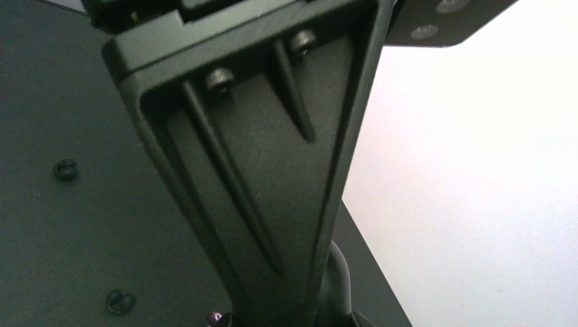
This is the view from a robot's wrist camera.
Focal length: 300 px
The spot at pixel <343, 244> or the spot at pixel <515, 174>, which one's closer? the spot at pixel <515, 174>
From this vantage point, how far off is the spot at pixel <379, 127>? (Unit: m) 0.688 m
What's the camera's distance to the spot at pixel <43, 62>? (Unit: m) 0.415 m
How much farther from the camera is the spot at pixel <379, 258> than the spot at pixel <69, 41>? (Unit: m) 0.223 m
